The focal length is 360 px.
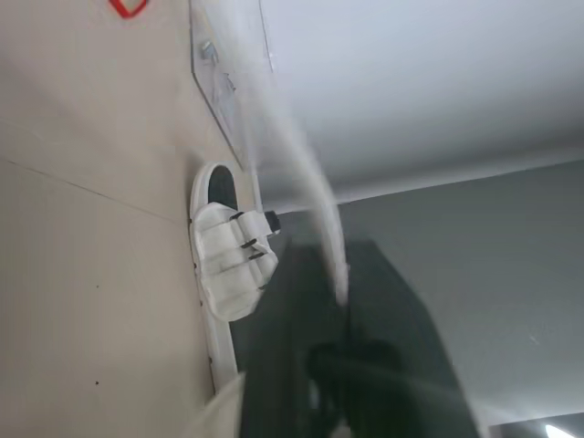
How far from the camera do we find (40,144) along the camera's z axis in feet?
0.590

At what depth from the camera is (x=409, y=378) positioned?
0.200 feet

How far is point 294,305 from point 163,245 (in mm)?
241

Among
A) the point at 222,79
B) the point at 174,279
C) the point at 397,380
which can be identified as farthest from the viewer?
the point at 222,79

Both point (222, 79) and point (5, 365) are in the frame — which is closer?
point (5, 365)

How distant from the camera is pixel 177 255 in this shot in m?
0.306

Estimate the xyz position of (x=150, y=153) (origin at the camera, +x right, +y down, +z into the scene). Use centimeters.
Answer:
(-12.0, -5.4, 29.9)

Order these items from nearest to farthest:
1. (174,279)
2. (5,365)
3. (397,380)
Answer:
(397,380), (5,365), (174,279)

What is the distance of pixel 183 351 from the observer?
28.2 centimetres

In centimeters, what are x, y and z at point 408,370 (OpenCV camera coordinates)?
(2.0, 2.7, 6.2)

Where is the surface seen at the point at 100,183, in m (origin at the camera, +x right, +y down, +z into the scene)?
(-0.121, -0.021, 0.223)

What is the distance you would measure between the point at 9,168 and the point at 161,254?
0.134m

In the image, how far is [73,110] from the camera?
0.690 ft

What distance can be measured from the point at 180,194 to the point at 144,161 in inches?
2.32

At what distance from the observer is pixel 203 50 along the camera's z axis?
1.611ft

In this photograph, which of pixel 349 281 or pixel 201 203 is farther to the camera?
pixel 201 203

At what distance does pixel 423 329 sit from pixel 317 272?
0.023 metres

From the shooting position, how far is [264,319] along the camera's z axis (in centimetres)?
7.1

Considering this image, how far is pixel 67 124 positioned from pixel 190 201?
6.50 inches

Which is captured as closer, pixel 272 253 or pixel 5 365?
pixel 5 365

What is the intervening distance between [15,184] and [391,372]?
0.585ft

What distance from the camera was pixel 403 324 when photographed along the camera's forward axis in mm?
68

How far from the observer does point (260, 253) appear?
33.2cm
